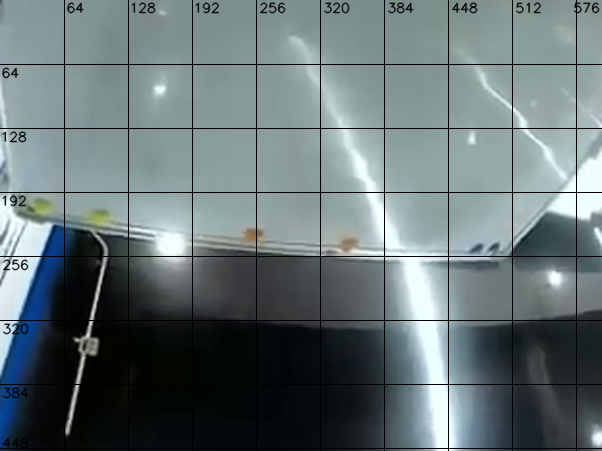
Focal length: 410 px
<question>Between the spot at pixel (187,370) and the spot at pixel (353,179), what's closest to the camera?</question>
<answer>the spot at pixel (353,179)</answer>
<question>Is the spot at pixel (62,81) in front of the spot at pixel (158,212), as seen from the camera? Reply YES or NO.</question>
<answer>YES</answer>
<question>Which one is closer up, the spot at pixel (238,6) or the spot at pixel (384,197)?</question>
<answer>the spot at pixel (238,6)</answer>
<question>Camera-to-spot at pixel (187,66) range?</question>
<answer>346 millimetres</answer>
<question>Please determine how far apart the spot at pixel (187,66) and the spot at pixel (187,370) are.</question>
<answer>1768 millimetres</answer>
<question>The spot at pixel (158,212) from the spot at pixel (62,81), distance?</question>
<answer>221 millimetres</answer>
